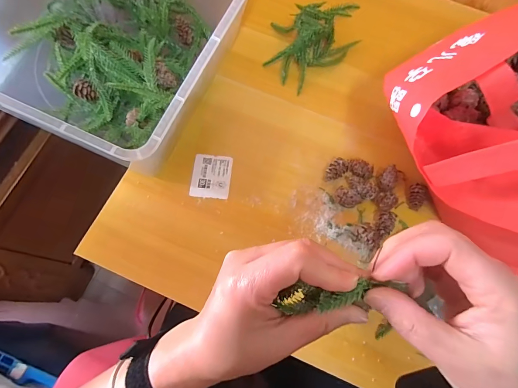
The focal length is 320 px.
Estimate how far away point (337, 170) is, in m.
0.395
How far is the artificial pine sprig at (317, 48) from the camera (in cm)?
45.4
